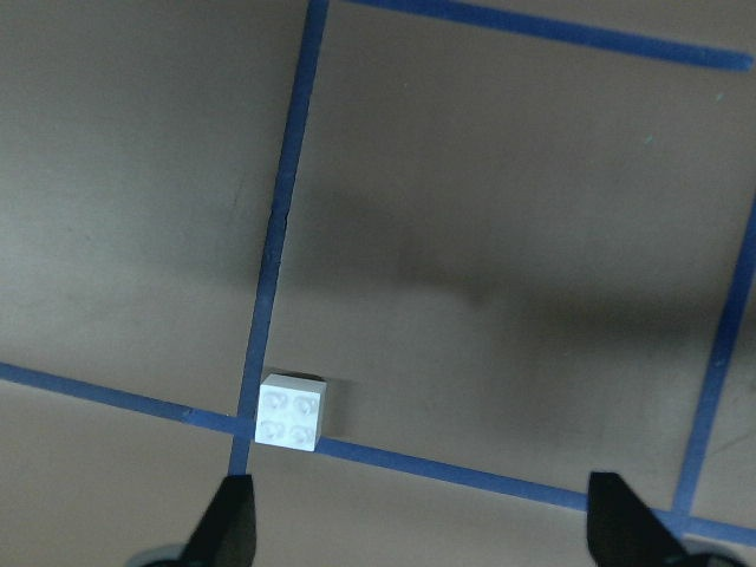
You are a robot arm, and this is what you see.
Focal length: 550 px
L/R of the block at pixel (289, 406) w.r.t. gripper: Left
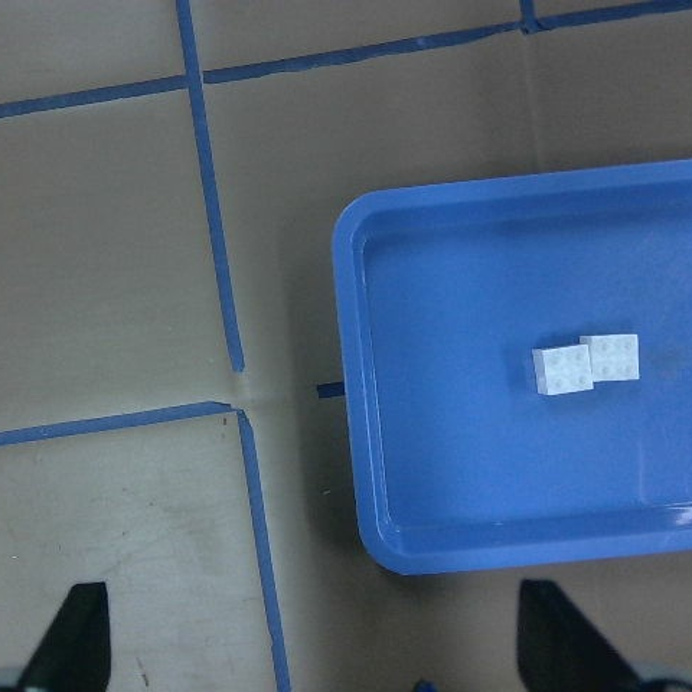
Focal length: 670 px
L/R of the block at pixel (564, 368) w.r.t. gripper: Right
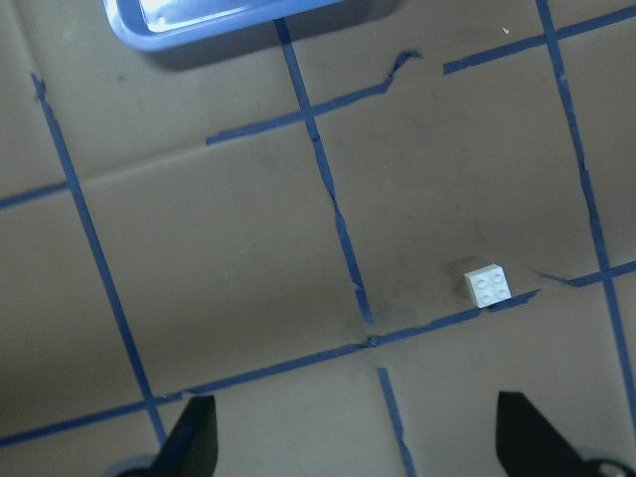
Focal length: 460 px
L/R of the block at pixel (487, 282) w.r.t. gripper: Right
